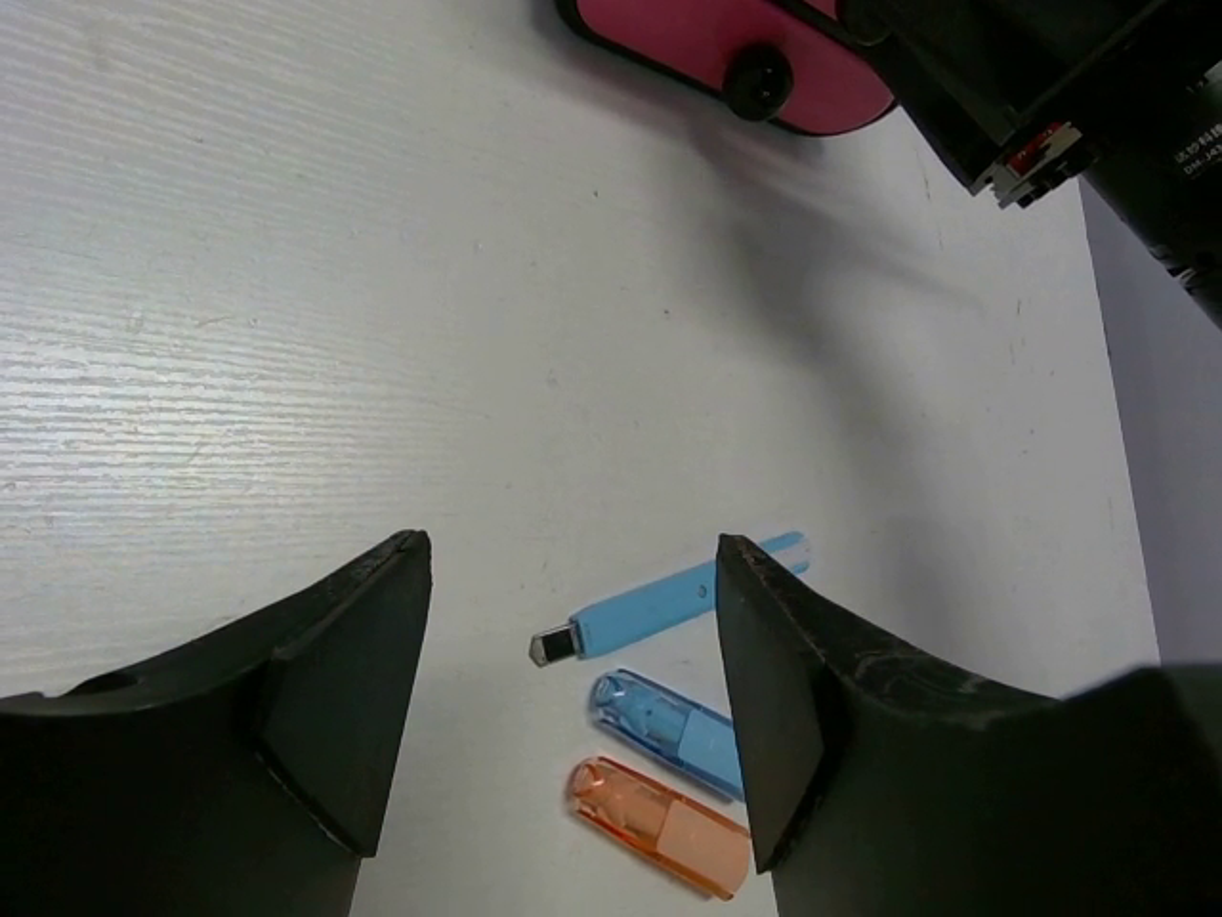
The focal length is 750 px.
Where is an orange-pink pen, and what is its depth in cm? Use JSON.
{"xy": [676, 831], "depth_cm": 26.4}
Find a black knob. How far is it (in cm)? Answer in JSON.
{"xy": [757, 85], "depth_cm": 31.7}
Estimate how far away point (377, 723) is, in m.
0.116
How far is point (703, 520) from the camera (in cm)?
31.3
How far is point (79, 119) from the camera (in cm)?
19.7
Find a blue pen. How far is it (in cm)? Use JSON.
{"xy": [673, 726], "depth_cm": 27.2}
